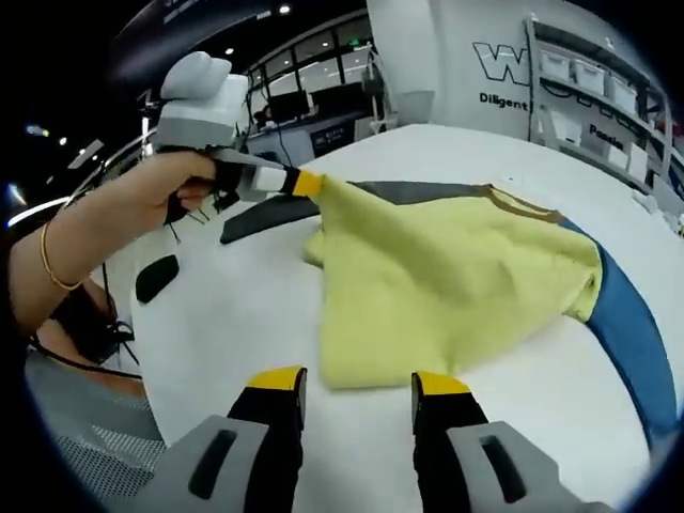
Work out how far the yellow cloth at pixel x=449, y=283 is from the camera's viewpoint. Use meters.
0.173
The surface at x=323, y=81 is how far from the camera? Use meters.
2.770
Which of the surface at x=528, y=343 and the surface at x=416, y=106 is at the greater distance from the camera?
surface at x=416, y=106
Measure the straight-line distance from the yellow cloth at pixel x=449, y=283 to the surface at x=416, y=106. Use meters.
2.196
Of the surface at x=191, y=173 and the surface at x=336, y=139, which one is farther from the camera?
surface at x=336, y=139
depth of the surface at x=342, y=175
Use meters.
0.418
